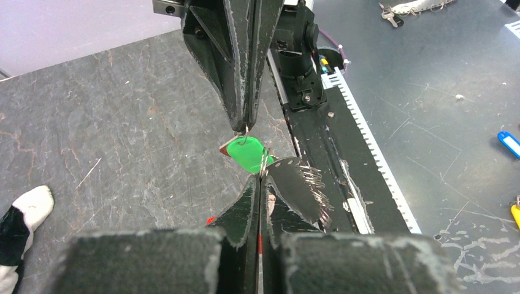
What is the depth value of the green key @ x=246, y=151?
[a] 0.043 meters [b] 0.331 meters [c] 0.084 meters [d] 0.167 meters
d

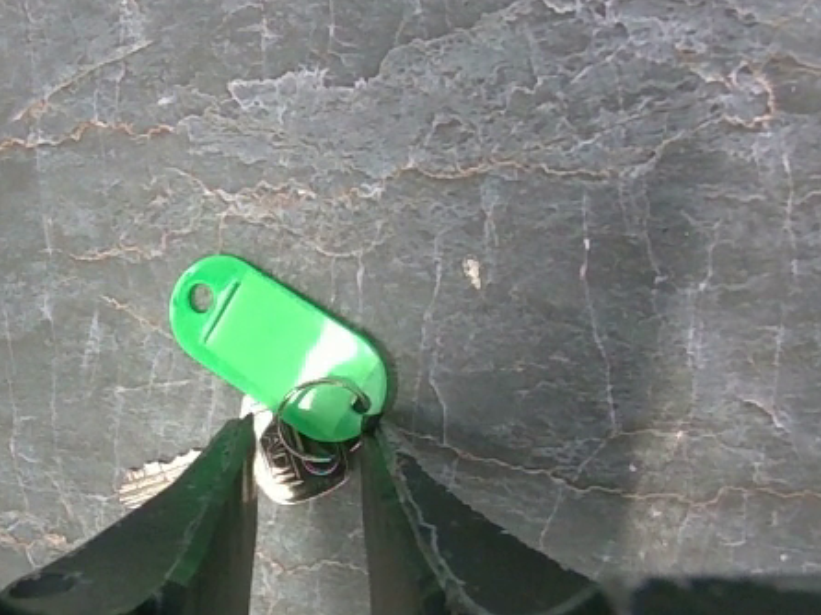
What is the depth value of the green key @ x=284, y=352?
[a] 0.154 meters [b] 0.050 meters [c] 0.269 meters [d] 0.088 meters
a

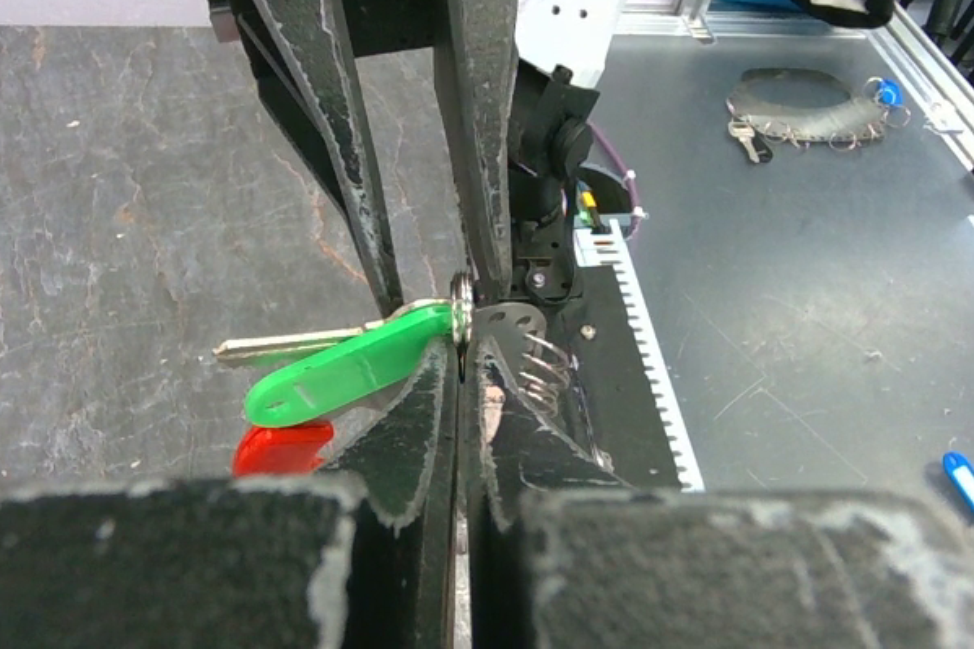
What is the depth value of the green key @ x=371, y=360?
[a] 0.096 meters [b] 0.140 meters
b

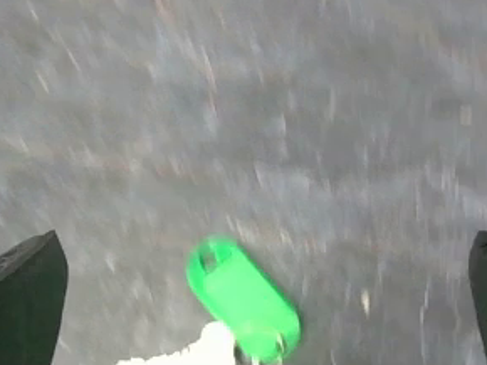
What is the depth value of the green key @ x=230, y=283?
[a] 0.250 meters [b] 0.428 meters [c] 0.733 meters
a

